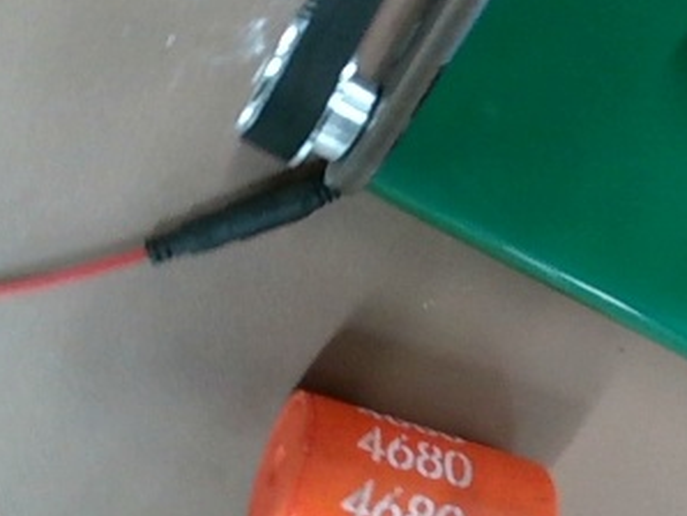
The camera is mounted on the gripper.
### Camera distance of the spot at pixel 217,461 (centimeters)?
28.3

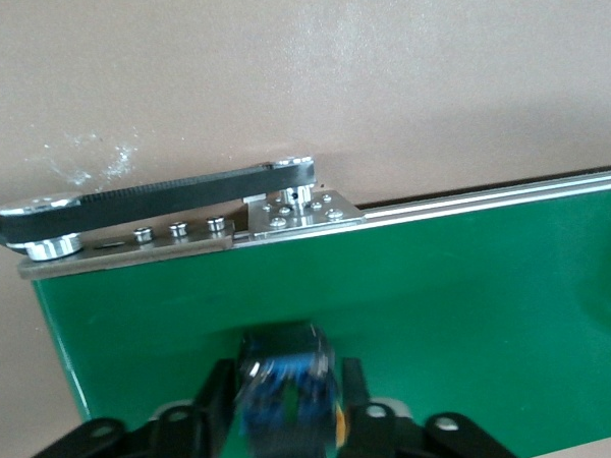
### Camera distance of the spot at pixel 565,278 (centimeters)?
18.6

